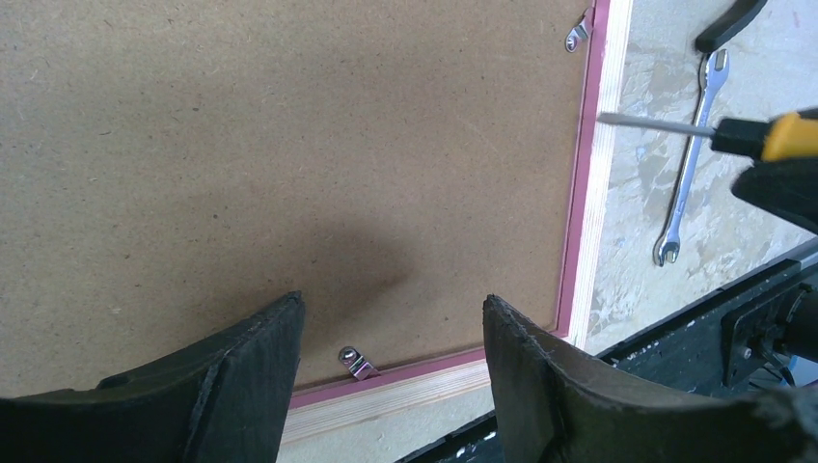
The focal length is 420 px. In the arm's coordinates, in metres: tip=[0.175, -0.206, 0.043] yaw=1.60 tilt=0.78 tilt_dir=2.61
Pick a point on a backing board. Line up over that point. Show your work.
Backing board: at (262, 149)
Going straight down, the gripper lands at: (374, 288)
Gap right in the image ≈ -0.039 m
Gap up in the image ≈ 0.054 m
Image right, in the arm's axes = (cos(yaw), sin(yaw)) = (cos(1.60), sin(1.60)) = (-0.029, 1.000)
Image up, in the arm's axes = (-sin(yaw), cos(yaw)) = (-1.000, -0.029)
Move = gap right · image right + gap up · image up = -0.039 · (-0.029, 1.000) + 0.054 · (-1.000, -0.029) = (-0.053, -0.041) m
Goal = tip + move = (0.175, -0.206) + (-0.053, -0.041) = (0.122, -0.247) m
Distance to move = √((-0.053)² + (-0.041)²) = 0.067 m
Lined up before moving (within 0.02 m)? 0.067 ≥ 0.02, so no
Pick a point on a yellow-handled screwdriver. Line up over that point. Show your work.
Yellow-handled screwdriver: at (782, 139)
Going straight down, the gripper lands at: (374, 288)
Gap right in the image ≈ 0.100 m
Gap up in the image ≈ 0.059 m
Image right, in the arm's axes = (cos(yaw), sin(yaw)) = (cos(1.60), sin(1.60)) = (-0.029, 1.000)
Image up, in the arm's axes = (-sin(yaw), cos(yaw)) = (-1.000, -0.029)
Move = gap right · image right + gap up · image up = 0.100 · (-0.029, 1.000) + 0.059 · (-1.000, -0.029) = (-0.062, 0.098) m
Goal = tip + move = (0.175, -0.206) + (-0.062, 0.098) = (0.113, -0.108) m
Distance to move = √((-0.062)² + 0.098²) = 0.116 m
Lined up before moving (within 0.02 m)? 0.116 ≥ 0.02, so no
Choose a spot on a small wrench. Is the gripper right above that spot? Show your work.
Small wrench: at (714, 71)
Going straight down, the gripper lands at: (374, 288)
Gap right in the image ≈ 0.225 m
Gap up in the image ≈ 0.103 m
Image right, in the arm's axes = (cos(yaw), sin(yaw)) = (cos(1.60), sin(1.60)) = (-0.029, 1.000)
Image up, in the arm's axes = (-sin(yaw), cos(yaw)) = (-1.000, -0.029)
Move = gap right · image right + gap up · image up = 0.225 · (-0.029, 1.000) + 0.103 · (-1.000, -0.029) = (-0.110, 0.222) m
Goal = tip + move = (0.175, -0.206) + (-0.110, 0.222) = (0.065, 0.016) m
Distance to move = √((-0.110)² + 0.222²) = 0.248 m
Lined up (within 0.02 m)? 0.248 ≥ 0.02, so no
